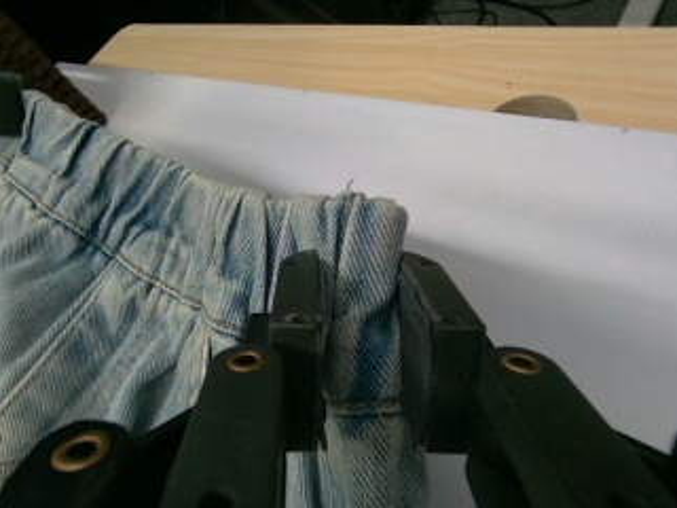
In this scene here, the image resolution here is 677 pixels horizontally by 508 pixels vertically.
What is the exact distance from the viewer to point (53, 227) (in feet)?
0.59

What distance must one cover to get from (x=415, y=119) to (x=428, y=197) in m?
0.06

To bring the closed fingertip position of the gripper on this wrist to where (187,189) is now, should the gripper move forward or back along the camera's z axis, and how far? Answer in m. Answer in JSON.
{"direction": "forward", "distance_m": 0.061}

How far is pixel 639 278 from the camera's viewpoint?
0.606 feet

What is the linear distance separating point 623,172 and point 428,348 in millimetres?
180

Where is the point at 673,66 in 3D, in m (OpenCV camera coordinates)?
(0.179, -0.101, 0.257)

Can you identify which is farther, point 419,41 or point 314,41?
point 314,41

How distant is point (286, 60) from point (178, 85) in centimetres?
10.0

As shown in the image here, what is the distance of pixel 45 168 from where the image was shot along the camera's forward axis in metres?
0.19

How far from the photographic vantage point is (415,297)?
0.09 meters

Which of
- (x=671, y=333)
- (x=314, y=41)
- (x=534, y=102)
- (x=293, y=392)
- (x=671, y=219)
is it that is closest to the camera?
(x=293, y=392)

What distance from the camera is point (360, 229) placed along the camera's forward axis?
0.368ft

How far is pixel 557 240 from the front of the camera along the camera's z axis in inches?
8.07

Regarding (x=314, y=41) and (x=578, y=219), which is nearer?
(x=578, y=219)

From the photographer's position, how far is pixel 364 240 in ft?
0.36

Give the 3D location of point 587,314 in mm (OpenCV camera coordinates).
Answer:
(97, 24, 185)

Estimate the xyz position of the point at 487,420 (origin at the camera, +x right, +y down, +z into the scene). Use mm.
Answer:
(22, 24, 69)

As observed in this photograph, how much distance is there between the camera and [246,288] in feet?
0.52

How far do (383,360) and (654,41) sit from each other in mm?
280

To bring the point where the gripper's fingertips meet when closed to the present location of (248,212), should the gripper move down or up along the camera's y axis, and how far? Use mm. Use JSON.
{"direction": "up", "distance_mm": 21}

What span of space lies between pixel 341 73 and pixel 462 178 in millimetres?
171

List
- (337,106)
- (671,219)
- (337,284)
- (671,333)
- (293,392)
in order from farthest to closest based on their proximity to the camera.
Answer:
(337,106)
(671,219)
(671,333)
(337,284)
(293,392)

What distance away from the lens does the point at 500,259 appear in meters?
0.21

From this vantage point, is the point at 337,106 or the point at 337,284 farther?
the point at 337,106

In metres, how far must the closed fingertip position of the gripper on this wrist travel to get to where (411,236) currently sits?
0.13

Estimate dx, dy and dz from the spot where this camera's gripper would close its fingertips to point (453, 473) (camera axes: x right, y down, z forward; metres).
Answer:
(0.041, 0.075, 0.060)

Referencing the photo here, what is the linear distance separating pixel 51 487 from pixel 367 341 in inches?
2.58
